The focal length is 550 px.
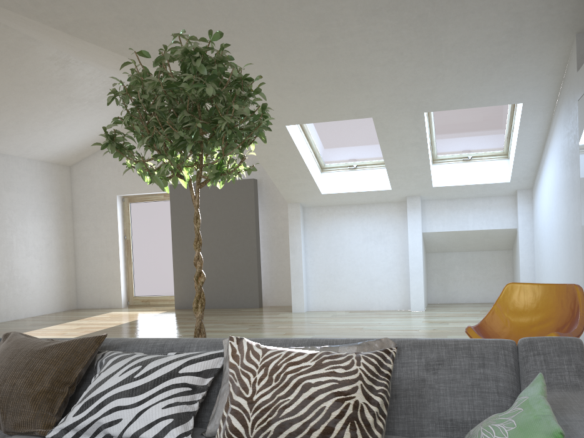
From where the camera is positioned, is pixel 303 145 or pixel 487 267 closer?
pixel 303 145

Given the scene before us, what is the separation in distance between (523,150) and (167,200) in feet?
21.4

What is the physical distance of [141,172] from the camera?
102 inches

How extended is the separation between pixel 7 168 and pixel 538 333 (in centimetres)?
893

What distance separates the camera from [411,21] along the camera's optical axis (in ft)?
16.6

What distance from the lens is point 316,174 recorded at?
8122mm

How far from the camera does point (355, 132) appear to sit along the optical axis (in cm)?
746

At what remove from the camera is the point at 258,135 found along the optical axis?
2604mm

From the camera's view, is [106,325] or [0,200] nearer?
[106,325]

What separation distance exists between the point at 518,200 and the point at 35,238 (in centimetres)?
811

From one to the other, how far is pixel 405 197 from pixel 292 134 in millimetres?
2206

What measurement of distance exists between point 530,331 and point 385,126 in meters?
3.57

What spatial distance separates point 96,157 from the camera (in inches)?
431

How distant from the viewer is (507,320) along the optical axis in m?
3.67

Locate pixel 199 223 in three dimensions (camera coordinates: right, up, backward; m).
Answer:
(-0.43, -0.02, -2.63)

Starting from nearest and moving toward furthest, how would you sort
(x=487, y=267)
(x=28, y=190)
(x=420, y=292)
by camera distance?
(x=420, y=292)
(x=487, y=267)
(x=28, y=190)

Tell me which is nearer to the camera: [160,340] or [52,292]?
[160,340]

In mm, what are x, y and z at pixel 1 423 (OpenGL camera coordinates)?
(-1040, -735, -1998)

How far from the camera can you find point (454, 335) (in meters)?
5.88

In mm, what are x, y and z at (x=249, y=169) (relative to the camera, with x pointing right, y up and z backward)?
(-204, 237, -2722)

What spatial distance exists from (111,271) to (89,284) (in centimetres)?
57

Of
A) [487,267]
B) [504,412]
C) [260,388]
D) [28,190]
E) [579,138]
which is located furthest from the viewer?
[28,190]

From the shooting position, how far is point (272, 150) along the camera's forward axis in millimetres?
7297
